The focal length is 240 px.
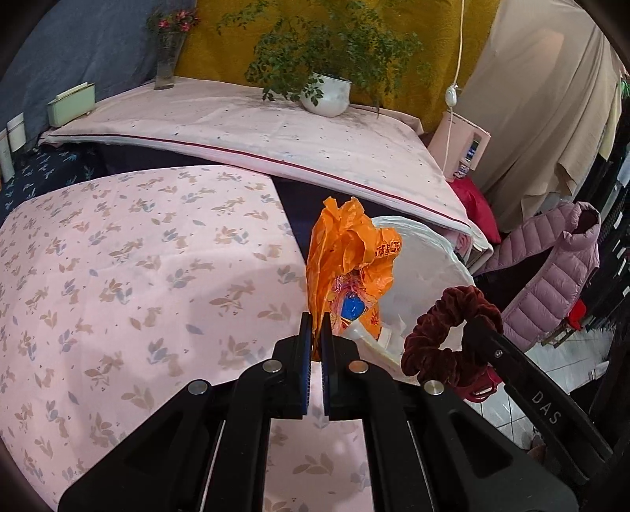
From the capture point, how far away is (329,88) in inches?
24.16

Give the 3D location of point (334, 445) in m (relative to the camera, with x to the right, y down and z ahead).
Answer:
(0.016, 0.165, 0.162)

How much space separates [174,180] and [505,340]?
47.4cm

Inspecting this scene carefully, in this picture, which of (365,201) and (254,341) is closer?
(254,341)

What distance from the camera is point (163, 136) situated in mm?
389

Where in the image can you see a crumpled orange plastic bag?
[349, 272]

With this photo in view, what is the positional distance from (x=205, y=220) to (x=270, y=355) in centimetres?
20.6

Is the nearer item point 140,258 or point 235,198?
point 140,258

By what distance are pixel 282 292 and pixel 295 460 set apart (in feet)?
0.573

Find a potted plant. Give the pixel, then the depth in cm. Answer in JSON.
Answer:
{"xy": [327, 95], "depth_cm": 63.0}

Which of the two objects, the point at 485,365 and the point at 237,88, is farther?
the point at 237,88

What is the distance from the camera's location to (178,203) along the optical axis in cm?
31.8

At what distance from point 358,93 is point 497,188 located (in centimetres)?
80.0

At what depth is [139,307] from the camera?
201 millimetres

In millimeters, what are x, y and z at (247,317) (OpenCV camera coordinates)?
(-68, 62, 232)

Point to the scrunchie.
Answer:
(449, 335)

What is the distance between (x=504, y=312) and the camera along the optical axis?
0.594m

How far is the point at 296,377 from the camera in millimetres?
74

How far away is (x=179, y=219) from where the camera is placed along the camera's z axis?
0.298m

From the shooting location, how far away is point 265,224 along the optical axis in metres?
0.329

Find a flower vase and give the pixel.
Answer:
(167, 67)

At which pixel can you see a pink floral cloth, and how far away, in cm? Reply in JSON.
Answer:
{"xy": [130, 284], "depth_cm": 21.4}
